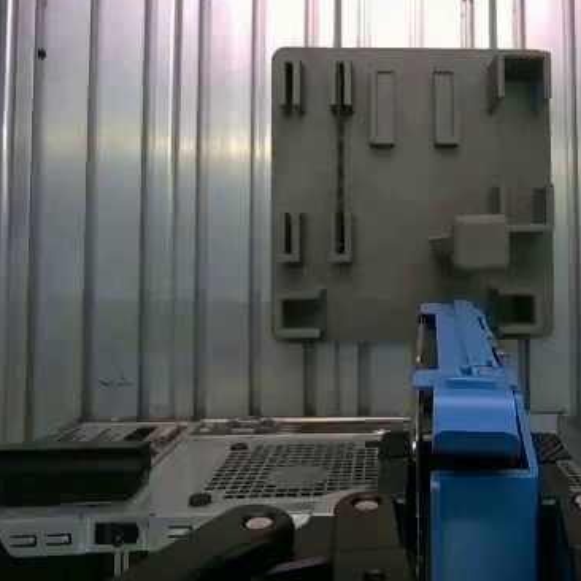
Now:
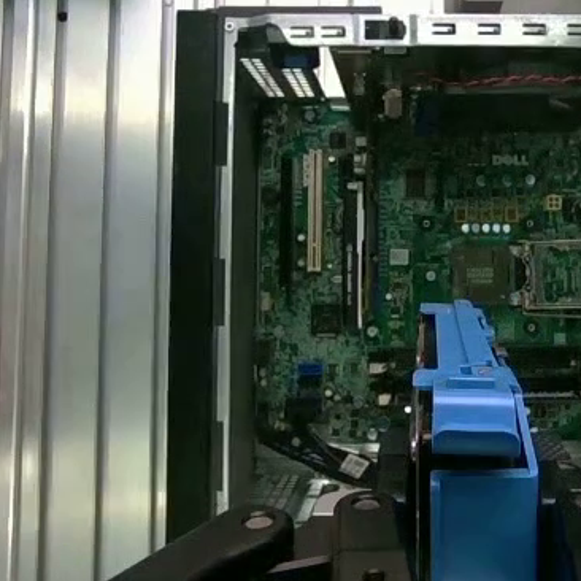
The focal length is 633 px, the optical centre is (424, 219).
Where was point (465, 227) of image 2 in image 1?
hidden
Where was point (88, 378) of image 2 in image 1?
out of view
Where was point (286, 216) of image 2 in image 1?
hidden
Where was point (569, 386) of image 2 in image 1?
out of view
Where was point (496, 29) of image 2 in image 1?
hidden
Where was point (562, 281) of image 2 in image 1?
out of view
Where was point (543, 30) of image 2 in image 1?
hidden
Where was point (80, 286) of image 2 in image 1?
out of view
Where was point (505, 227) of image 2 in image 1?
hidden
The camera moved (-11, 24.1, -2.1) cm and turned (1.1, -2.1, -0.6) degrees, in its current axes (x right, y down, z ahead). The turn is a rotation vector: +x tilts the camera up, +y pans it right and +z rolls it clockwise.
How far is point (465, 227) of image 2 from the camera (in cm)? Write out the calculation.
Match in image 1: hidden, so can't triangulate
Depth by eye: about 45.1 cm
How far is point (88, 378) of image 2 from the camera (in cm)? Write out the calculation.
Match in image 1: out of view, so can't triangulate
Depth by eye: about 46.1 cm
